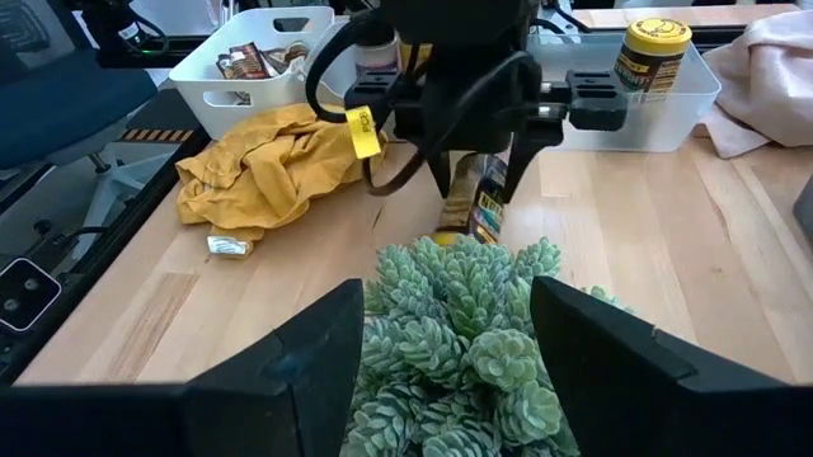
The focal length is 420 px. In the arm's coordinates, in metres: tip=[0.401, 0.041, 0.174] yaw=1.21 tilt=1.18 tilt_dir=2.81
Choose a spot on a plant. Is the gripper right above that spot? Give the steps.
Plant: pixel (464, 331)
Where the gripper would land: (446, 381)
Error right in the picture ≈ 0.008 m
Error up in the picture ≈ 0.018 m
Picture right, in the arm's axes = (cos(yaw), sin(yaw)) = (cos(1.21), sin(1.21)) = (0.353, 0.936)
Picture up, in the arm's axes = (-sin(yaw), cos(yaw)) = (-0.936, 0.353)
Move = error right · picture right + error up · picture up = 0.008 · (0.353, 0.936) + 0.018 · (-0.936, 0.353) = (-0.014, 0.014) m
Target = tip + move = (0.401, 0.041) + (-0.014, 0.014) = (0.387, 0.055) m
Length of the move = √((-0.014)² + 0.014²) = 0.01980 m
Lined up (within 0.02 m)? 0.01980 < 0.02, so yes
